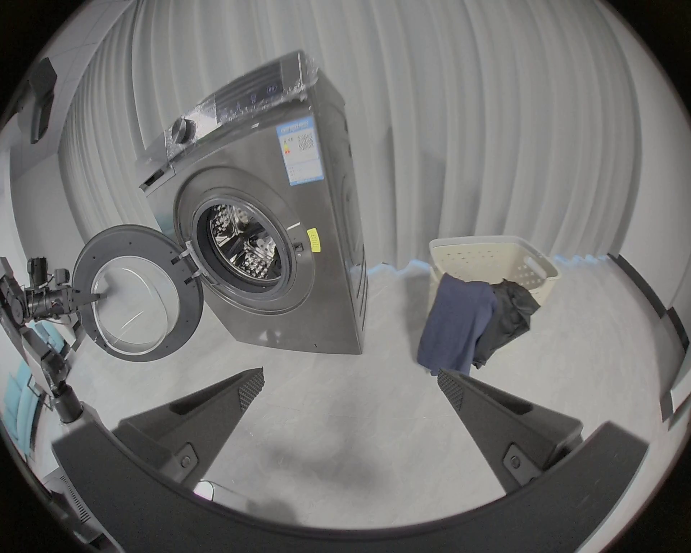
Query: The basket at <496, 263> or the navy cloth at <455, 323>: which one is nearer the camera? Tell me briefly.
Result: That would be the navy cloth.
Query: Is the camera closer to the point at <280, 116> than to the point at <203, 346>? Reply YES or NO.
Result: YES.
Query: How far away from the viewer does the point at <208, 272> sit? Tell me briefly.
Result: It's 21.0 in away.
Query: What distance is the point at <199, 286> from the camera at? Tell me briefly.
Result: The depth is 20.6 in.
Query: distance camera the point at <257, 423>
Tell me briefly.
Result: 19.4 in.
Query: Depth-wise, which is further back, the point at <225, 239> or the point at <251, 423>? Tell me briefly.
Result: The point at <225, 239>.
